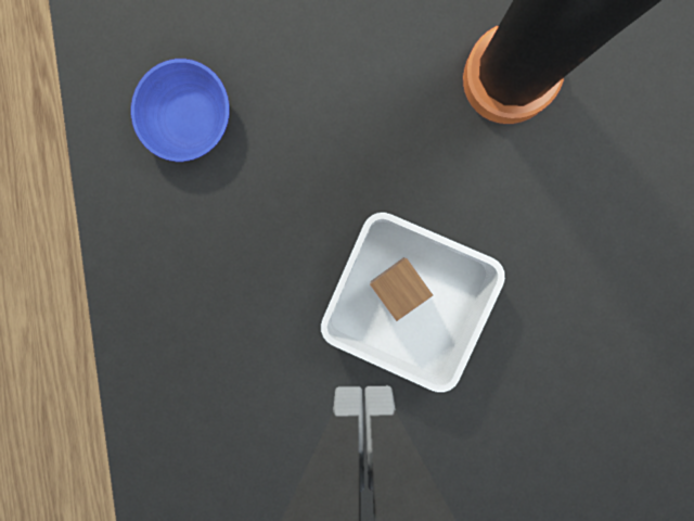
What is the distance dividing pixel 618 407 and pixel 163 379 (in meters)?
0.469

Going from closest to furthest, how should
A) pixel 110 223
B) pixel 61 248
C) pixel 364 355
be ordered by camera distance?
pixel 364 355
pixel 110 223
pixel 61 248

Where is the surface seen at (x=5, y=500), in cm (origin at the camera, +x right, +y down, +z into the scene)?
(-95.0, 66.9, 109.6)

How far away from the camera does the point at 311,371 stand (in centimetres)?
41.2

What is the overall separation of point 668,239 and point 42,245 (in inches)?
52.19

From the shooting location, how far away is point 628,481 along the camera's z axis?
1.287 feet

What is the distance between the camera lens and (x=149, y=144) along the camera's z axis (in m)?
0.390

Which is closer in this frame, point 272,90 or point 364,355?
point 364,355

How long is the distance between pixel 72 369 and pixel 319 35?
43.88 inches

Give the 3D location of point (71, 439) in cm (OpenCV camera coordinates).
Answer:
(-75.5, 48.8, 107.6)

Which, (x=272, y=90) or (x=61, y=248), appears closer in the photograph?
(x=272, y=90)

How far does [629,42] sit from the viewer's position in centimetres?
38.0

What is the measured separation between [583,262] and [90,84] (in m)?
0.543

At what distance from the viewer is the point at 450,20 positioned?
0.391 meters

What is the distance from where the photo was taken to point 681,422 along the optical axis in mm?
387

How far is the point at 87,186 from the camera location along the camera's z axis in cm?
42.3

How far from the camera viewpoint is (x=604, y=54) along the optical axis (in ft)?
1.252
